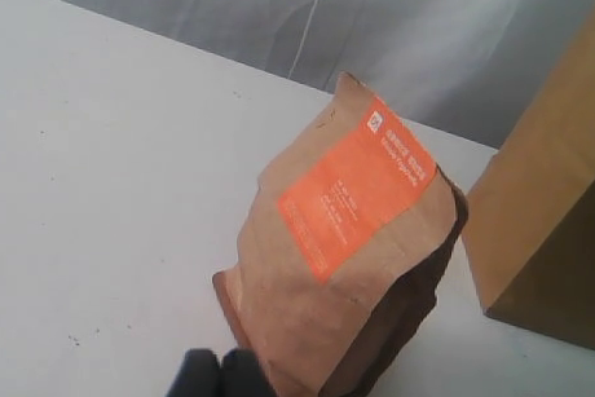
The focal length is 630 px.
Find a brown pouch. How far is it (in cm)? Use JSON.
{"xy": [343, 256], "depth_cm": 33.0}
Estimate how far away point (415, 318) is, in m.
0.341
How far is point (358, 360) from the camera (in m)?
0.355
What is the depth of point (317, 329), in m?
0.347
